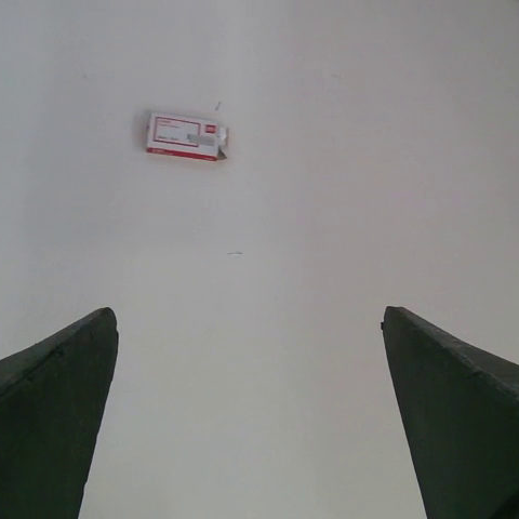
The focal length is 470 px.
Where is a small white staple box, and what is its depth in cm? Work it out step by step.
Location: (190, 137)
Opposite edges: (147, 132), (228, 142)
Apparent size = √((228 - 147)² + (142 - 132)²) = 82 px
Real size ≈ 7.8 cm
Depth = focal length · real size / apparent size = 470 · 7.8 / 82 = 44.7 cm
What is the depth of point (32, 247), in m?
0.397
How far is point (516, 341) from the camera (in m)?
0.470
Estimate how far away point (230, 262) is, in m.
0.432
